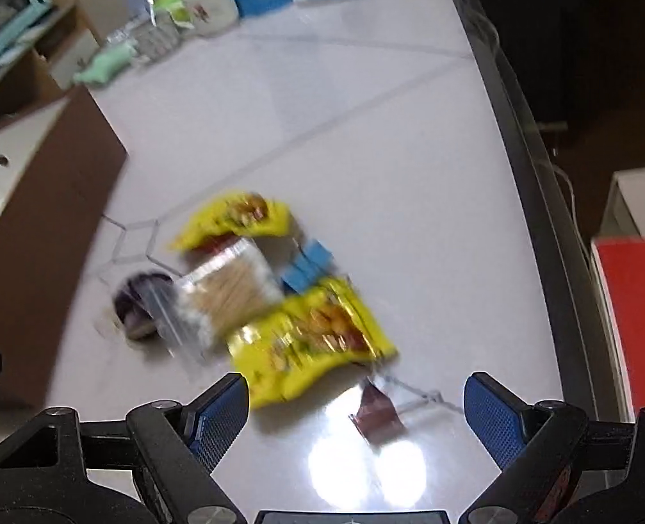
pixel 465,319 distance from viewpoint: 12.6in
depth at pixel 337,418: 11.9in
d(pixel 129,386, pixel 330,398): 6.7in
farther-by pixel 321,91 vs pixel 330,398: 8.6in
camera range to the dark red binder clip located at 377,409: 10.3in
